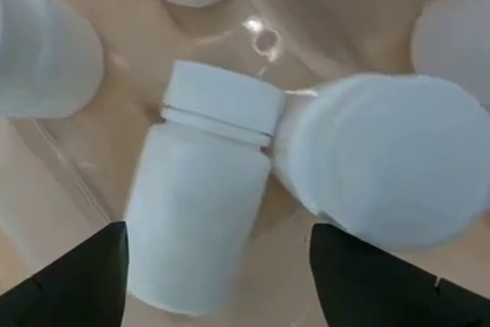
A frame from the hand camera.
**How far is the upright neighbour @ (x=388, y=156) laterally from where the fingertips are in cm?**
3 right

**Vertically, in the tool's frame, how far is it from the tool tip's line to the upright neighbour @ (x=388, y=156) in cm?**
3 up

